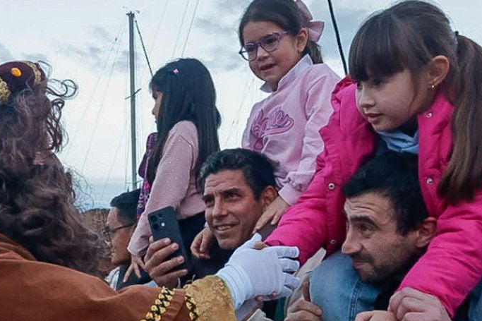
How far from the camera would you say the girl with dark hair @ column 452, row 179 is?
It's about 4.8 feet away.
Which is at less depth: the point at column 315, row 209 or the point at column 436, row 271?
The point at column 436, row 271, I think.
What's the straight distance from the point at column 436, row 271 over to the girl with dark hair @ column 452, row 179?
I'd say 0.6 feet.
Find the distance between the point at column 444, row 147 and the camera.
It's about 4.9 feet away.
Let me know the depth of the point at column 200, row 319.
The camera is 4.4 feet from the point at column 200, row 319.
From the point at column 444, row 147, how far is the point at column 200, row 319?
I get 1.8 feet.
